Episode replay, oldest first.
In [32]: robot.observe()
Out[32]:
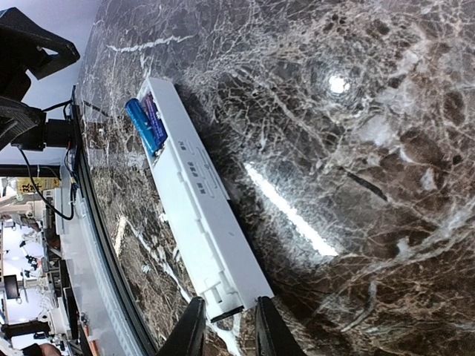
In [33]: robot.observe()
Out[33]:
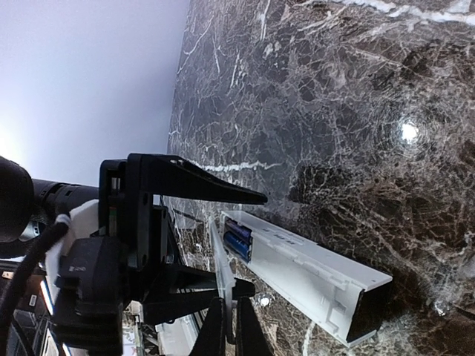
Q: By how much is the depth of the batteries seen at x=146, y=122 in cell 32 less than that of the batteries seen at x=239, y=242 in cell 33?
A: 3.0 centimetres
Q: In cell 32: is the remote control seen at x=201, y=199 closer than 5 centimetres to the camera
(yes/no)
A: No
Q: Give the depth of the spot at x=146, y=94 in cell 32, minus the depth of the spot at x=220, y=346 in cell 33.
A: 8.8 centimetres
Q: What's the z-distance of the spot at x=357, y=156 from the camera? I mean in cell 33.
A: About 11.1 centimetres
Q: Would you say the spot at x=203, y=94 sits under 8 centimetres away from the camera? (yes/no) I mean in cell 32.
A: No
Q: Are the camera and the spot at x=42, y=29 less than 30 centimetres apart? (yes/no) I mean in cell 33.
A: No
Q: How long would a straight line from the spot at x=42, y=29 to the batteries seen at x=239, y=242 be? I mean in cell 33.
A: About 77.6 centimetres
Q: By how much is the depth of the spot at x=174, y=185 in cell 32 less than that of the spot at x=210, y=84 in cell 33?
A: 21.2 centimetres
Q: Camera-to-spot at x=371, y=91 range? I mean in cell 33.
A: About 10.2 centimetres
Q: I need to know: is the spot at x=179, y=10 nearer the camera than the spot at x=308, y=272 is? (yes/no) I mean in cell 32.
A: No
